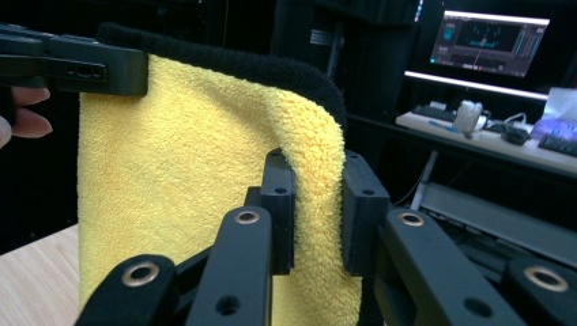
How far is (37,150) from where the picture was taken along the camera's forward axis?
1005 mm

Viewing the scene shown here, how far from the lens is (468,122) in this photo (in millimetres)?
1039

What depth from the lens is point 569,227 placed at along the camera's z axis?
126.3cm

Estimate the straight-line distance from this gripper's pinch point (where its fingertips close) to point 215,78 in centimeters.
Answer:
5.7

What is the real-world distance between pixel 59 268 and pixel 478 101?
1566 millimetres

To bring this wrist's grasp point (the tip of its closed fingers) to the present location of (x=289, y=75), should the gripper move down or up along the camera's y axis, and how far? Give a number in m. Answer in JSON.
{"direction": "up", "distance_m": 0.033}

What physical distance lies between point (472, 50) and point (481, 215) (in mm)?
761

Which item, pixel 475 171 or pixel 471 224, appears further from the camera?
pixel 475 171

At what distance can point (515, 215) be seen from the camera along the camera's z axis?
1.330 m

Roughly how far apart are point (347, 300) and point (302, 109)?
0.188 ft

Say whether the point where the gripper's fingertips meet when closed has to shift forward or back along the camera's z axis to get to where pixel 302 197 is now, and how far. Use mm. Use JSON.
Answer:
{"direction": "back", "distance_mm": 23}

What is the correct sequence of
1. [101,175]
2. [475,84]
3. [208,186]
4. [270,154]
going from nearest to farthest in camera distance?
[270,154] → [208,186] → [101,175] → [475,84]

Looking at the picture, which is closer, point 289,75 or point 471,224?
point 289,75

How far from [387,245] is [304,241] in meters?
0.027

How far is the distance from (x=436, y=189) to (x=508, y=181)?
459 millimetres

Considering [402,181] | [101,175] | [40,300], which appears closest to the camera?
[101,175]

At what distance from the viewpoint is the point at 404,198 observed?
1890 mm

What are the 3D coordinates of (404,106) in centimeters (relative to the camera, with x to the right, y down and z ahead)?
(73.7, -35.4, 186.1)

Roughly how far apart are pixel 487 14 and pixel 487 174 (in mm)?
851

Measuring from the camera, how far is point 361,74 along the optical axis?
5.569 ft

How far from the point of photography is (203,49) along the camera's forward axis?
0.127 m

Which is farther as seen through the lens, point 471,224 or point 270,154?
point 471,224

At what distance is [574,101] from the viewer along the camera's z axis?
106.3 cm

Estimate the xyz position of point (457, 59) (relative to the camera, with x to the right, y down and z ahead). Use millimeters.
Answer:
(751, -459, 1299)

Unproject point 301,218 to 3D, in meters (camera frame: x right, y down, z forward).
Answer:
(0.004, 0.017, 0.089)

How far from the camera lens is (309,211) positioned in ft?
0.290

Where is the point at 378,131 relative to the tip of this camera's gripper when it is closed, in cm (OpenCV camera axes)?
(30.7, -11.7, 91.5)
